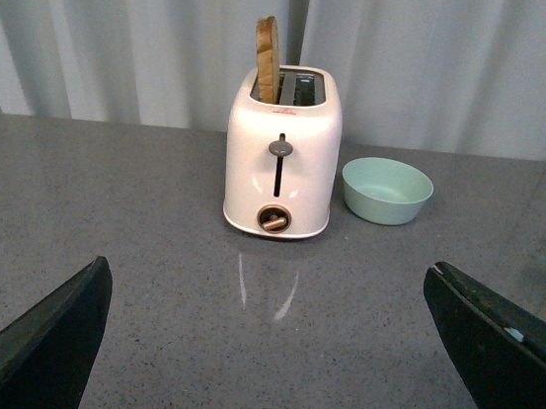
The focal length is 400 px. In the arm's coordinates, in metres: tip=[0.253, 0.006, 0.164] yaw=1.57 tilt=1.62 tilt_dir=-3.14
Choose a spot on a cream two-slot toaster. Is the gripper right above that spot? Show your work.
Cream two-slot toaster: pixel (283, 144)
Where the gripper would land: below the picture
Offset right in the picture ≈ 0.046 m
Offset up in the picture ≈ 0.284 m
Picture right, in the arm's axes = (cos(yaw), sin(yaw)) = (cos(1.57), sin(1.57)) = (0.001, 1.000)
Picture up, in the arm's axes = (-sin(yaw), cos(yaw)) = (-1.000, 0.001)
Move = offset right × picture right + offset up × picture up = 0.046 × (0.001, 1.000) + 0.284 × (-1.000, 0.001) = (-0.284, 0.046) m
Target = tip + move = (0.253, 0.006) + (-0.284, 0.046) = (-0.031, 0.052) m
Length of the move = √((-0.284)² + 0.046²) = 0.288 m
Lined up (within 0.02 m)? 0.288 ≥ 0.02, so no
